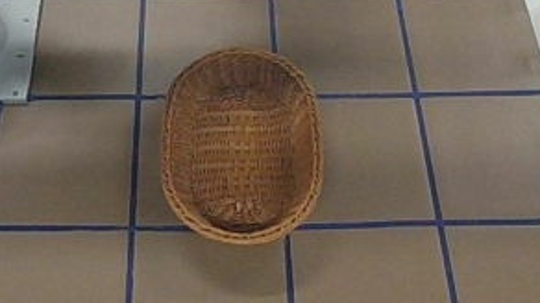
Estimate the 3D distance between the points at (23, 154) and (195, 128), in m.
0.29
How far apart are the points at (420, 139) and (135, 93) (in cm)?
48.7
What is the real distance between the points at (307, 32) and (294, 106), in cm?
19.0
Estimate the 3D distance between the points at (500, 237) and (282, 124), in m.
0.38
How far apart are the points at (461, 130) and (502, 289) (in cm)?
27.1
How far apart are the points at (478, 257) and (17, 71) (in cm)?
81.4
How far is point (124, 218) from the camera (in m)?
1.07
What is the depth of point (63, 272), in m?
1.03
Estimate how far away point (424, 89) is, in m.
1.18
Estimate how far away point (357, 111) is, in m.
1.16
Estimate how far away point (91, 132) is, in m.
1.15
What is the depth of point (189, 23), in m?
1.26
